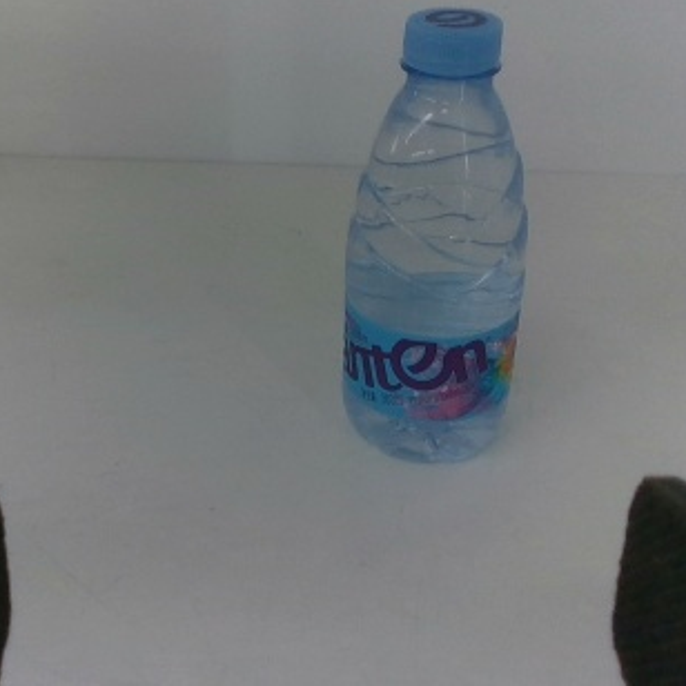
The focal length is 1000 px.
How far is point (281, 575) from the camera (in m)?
0.334
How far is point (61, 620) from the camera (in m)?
0.319
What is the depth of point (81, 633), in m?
0.314
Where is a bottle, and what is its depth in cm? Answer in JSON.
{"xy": [442, 214], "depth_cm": 33.7}
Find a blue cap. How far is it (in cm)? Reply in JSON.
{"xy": [451, 36], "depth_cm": 31.3}
